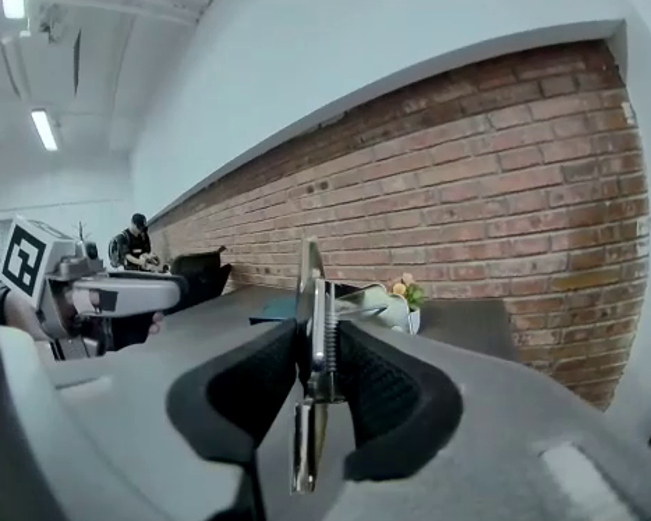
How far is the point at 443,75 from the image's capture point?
41.8 cm

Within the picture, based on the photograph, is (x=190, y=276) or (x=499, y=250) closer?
(x=499, y=250)

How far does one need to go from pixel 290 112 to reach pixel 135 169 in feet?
11.980

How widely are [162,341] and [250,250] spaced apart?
0.665 meters

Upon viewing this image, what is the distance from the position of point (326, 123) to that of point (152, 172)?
2302 millimetres

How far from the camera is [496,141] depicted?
1.368 feet

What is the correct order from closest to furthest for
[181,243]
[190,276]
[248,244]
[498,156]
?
[498,156], [190,276], [248,244], [181,243]

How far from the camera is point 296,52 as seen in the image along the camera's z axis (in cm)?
51.1

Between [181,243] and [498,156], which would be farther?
[181,243]

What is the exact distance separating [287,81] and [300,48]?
13.3 centimetres

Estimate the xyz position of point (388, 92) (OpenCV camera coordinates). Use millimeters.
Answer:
(197, -491, 488)

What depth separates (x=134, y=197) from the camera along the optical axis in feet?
9.169

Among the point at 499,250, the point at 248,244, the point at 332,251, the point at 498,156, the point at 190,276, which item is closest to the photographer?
the point at 498,156

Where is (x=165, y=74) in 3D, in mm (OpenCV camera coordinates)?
(-1634, -1790, 1243)

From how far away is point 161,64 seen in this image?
1292 mm

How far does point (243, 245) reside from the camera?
47.21 inches

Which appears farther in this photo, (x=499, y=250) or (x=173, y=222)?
(x=173, y=222)

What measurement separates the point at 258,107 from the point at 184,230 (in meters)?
1.593

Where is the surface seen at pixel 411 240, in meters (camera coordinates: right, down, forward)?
(0.275, -0.058, 0.642)

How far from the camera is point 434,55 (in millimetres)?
322

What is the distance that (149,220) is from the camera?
2333 millimetres

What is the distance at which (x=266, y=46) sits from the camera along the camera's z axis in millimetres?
564

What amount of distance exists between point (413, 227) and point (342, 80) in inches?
19.83
